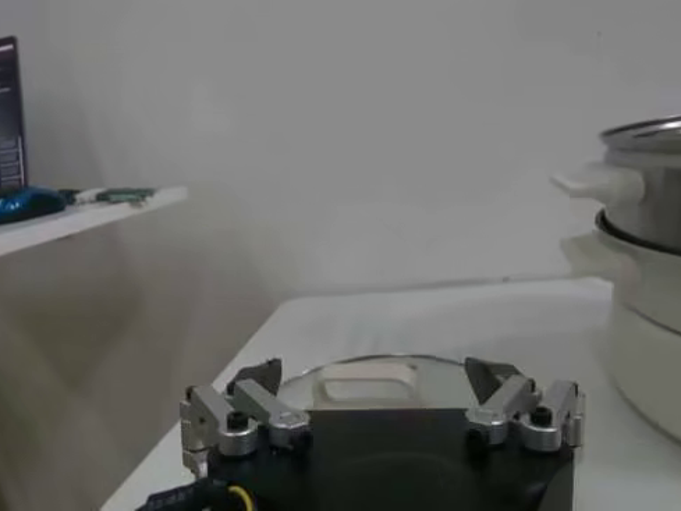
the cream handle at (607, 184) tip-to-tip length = 0.068 metres.
